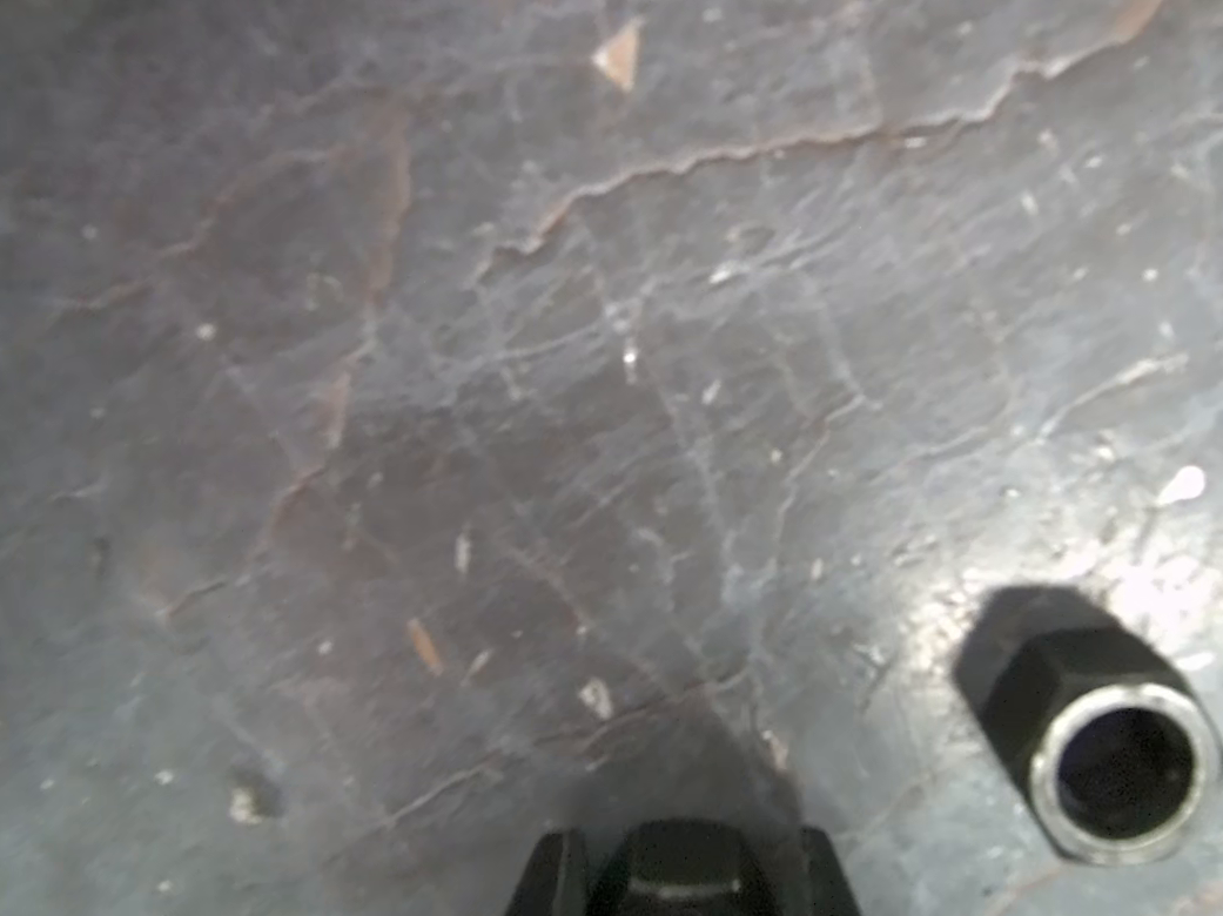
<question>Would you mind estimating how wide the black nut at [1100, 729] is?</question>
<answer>2.0 cm</answer>
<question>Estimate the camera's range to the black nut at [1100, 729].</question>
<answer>9.0 cm</answer>
